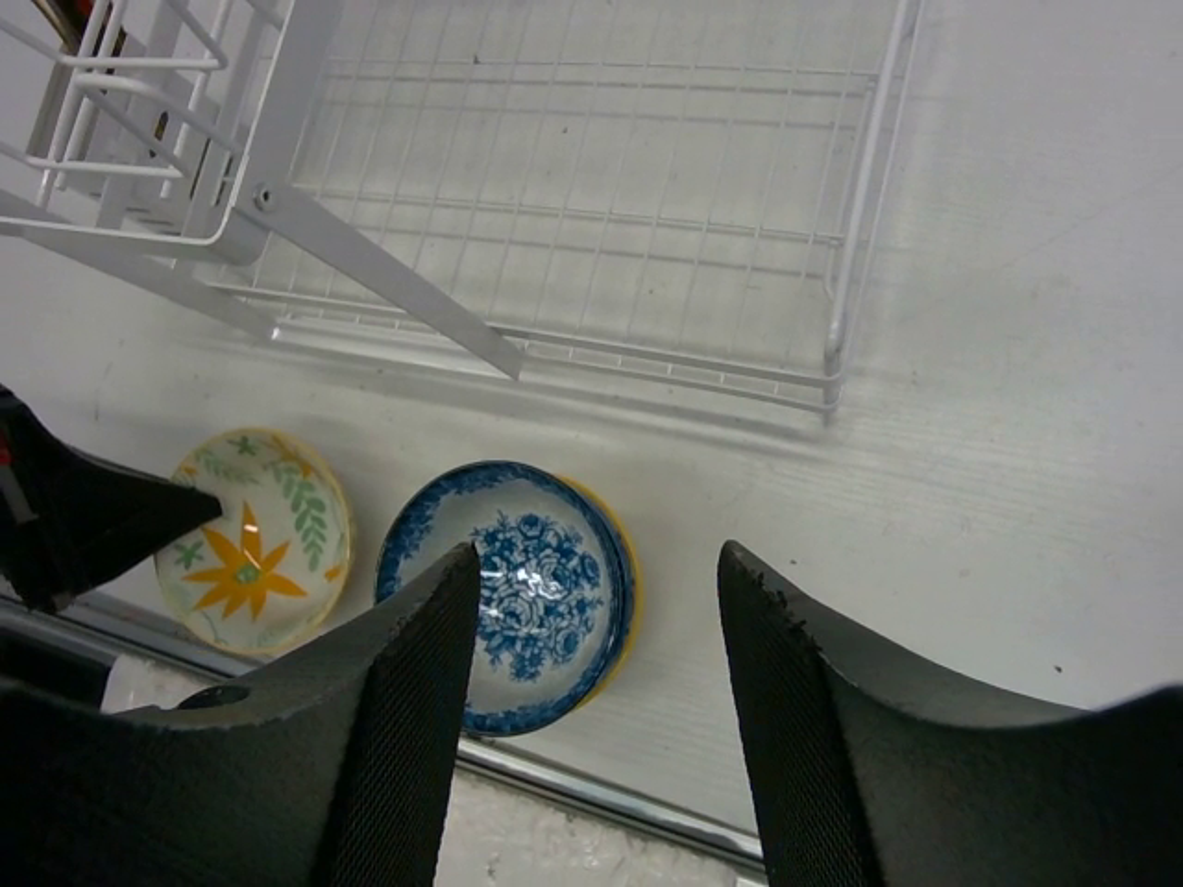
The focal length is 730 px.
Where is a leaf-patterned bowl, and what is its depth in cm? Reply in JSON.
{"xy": [252, 581], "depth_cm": 41.9}
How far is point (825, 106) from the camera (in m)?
0.399
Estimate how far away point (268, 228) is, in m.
0.185
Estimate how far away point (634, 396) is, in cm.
40.3
